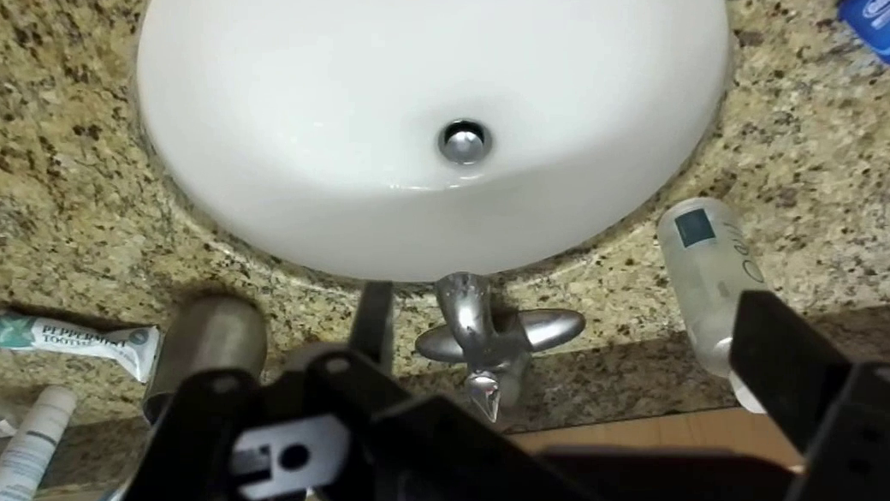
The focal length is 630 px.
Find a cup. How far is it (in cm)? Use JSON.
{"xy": [218, 330], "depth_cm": 52.9}
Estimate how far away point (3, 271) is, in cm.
55.9
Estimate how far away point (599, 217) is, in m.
0.51
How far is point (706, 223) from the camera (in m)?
0.47
